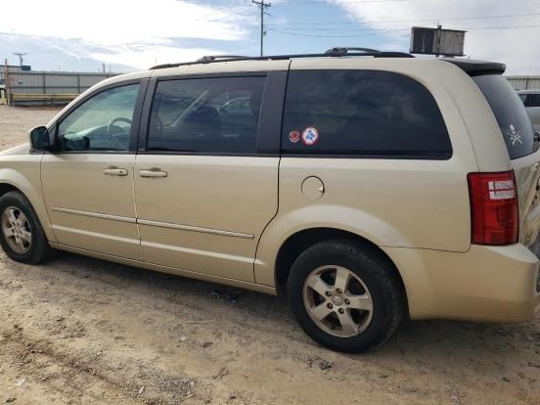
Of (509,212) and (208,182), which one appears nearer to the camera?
(509,212)

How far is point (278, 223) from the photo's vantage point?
319 cm

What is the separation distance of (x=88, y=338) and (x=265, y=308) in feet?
4.18

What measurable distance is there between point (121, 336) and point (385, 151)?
213 centimetres

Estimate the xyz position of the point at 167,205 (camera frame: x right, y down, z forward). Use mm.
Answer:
(-733, 25, 3648)

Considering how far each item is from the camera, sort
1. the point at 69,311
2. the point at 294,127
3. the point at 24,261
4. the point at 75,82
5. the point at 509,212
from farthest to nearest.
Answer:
the point at 75,82 > the point at 24,261 > the point at 69,311 > the point at 294,127 > the point at 509,212

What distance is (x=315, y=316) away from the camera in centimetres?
321

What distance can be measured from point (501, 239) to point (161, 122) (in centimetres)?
243

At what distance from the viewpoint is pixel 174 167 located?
357 cm

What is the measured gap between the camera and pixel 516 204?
264 centimetres

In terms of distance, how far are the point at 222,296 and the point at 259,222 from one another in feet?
3.50

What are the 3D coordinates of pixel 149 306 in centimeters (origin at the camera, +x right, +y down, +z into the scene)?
(-93, 80, 391)

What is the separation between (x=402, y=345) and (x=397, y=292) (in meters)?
0.55

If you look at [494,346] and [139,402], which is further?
[494,346]

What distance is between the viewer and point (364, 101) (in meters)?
2.98

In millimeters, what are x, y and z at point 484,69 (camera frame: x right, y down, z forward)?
(1277, -788, 3012)

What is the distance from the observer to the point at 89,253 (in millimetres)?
4344

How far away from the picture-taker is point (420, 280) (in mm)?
2828

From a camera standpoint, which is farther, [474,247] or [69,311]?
[69,311]

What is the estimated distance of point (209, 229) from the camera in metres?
3.50

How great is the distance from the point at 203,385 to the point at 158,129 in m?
1.86

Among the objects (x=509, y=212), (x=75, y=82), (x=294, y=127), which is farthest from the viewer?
(x=75, y=82)

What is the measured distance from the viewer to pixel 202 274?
3.70 metres
